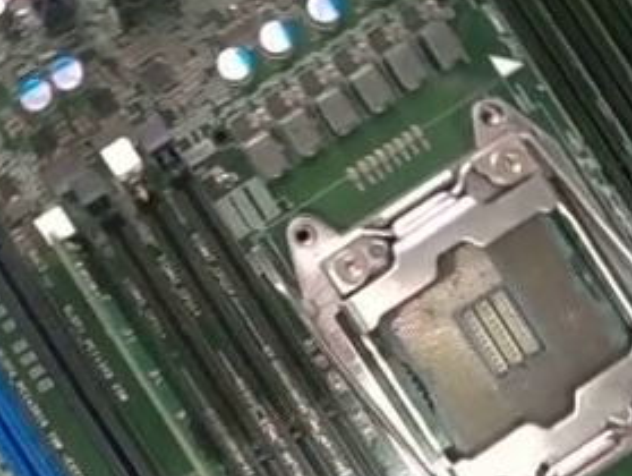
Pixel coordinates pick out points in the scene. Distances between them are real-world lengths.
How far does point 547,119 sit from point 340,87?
2.14 inches

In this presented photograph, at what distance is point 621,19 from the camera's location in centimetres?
23.6

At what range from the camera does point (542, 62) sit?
235 millimetres

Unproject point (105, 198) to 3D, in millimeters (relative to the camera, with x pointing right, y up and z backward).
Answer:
(-50, 9, -209)

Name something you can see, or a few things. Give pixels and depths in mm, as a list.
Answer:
- empty processor socket (508, 345): 236 mm

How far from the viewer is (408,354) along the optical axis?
9.10 inches

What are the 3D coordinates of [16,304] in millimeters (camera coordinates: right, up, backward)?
(-74, -17, -215)

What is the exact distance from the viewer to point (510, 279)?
234 mm

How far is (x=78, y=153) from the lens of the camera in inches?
8.88

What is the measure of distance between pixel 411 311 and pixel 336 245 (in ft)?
0.083

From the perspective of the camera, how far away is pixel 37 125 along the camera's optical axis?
0.739ft

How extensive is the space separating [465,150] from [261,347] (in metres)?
0.073

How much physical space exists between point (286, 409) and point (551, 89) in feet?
0.352

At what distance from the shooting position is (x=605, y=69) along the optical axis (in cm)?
23.6

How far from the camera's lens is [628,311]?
0.766ft
